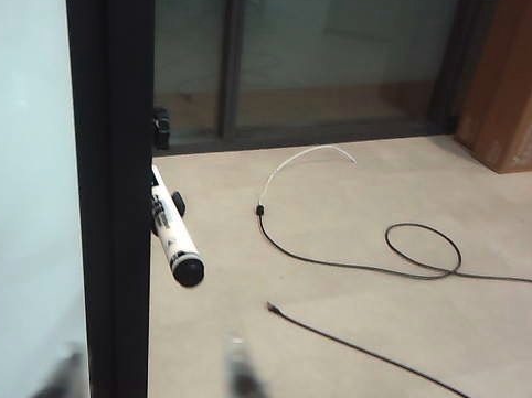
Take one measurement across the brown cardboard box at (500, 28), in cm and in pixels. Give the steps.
True span ≈ 12.2 cm
Opposite edges: (491, 25), (517, 34)
Span in the image = √((517 - 491)² + (34 - 25)²) = 28 px
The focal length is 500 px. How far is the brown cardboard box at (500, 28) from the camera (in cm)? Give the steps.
Distance = focal length × true span / span in the image = 500 × 12.2 / 28 = 217.9 cm
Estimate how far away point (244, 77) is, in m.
2.070
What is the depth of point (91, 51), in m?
0.224
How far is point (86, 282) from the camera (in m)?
0.290
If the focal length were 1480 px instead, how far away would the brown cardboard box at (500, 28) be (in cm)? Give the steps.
Distance = focal length × true span / span in the image = 1480 × 12.2 / 28 = 644.9 cm
